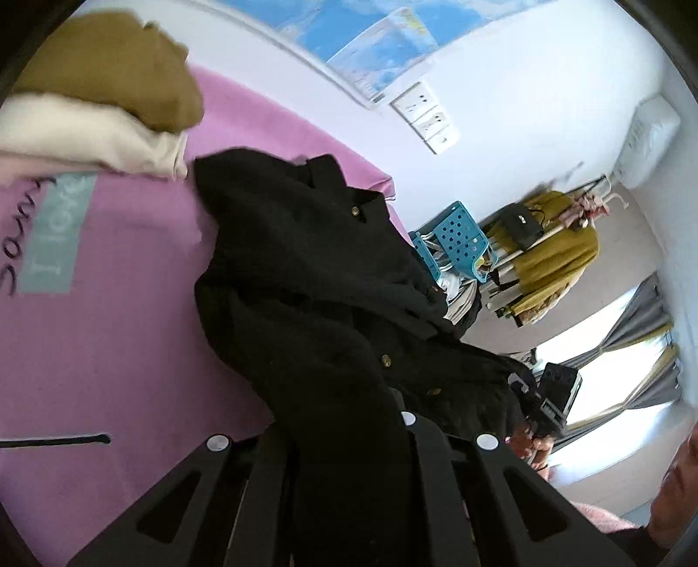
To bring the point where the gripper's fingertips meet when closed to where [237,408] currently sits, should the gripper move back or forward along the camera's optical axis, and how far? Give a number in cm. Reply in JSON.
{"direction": "forward", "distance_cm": 3.8}

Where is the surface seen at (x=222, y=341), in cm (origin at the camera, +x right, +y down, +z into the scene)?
(-8.4, 2.9, 16.3)

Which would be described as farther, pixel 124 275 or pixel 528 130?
pixel 528 130

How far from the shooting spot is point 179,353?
15.7cm

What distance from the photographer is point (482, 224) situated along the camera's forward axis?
1.14 meters

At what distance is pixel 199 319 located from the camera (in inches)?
7.09

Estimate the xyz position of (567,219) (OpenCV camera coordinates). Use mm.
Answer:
(923, -333, 815)

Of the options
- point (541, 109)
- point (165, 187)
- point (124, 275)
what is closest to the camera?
point (124, 275)

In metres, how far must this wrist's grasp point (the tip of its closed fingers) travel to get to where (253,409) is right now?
0.10

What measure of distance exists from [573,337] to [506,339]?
0.65 metres

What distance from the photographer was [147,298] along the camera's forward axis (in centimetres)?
15.4

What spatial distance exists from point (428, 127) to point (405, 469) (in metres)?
0.62

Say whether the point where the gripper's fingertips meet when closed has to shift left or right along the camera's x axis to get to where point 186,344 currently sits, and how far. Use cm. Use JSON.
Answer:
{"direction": "left", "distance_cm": 11.5}

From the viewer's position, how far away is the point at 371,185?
0.61m

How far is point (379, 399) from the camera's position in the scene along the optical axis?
8.2 centimetres

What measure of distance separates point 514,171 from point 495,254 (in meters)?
0.41

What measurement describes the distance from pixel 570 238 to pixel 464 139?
2.324ft

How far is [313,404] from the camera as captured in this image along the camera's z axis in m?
0.08

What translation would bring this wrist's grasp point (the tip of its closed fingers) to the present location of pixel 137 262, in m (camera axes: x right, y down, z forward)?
(-0.158, -0.061, 0.023)

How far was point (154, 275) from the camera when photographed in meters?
0.16

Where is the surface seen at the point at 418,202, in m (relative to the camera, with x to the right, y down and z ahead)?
(0.219, -0.306, 0.795)

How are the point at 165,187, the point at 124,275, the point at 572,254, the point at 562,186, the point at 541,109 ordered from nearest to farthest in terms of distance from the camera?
1. the point at 124,275
2. the point at 165,187
3. the point at 541,109
4. the point at 572,254
5. the point at 562,186

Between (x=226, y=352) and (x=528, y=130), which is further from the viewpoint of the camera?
(x=528, y=130)

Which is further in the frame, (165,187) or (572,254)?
(572,254)

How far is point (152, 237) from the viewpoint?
0.546ft

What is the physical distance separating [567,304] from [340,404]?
216.1 cm

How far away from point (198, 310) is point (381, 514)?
0.544 ft
